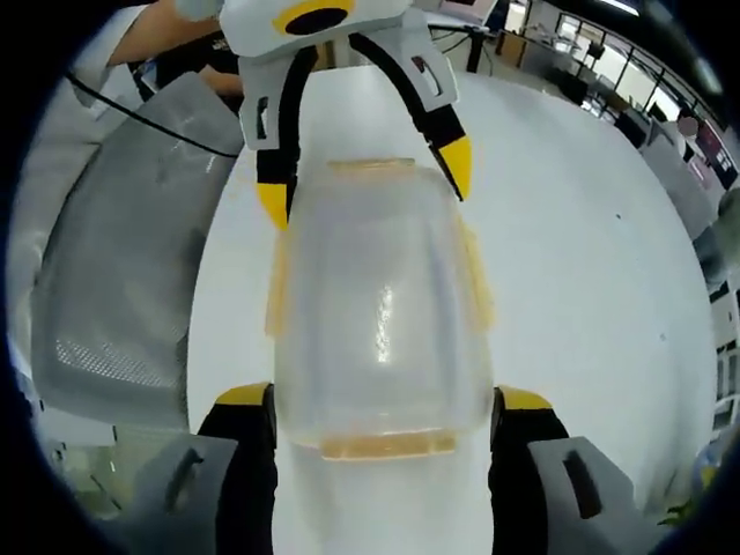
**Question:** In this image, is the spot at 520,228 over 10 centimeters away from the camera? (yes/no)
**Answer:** Yes.

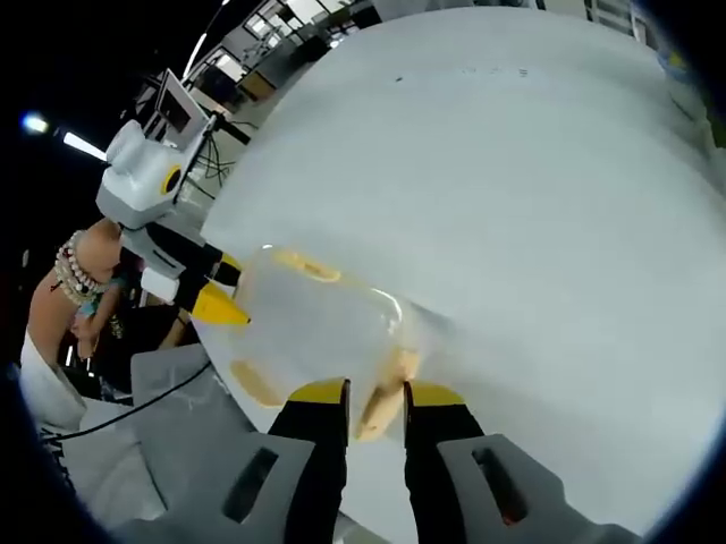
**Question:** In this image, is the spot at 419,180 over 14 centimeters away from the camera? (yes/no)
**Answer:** Yes.

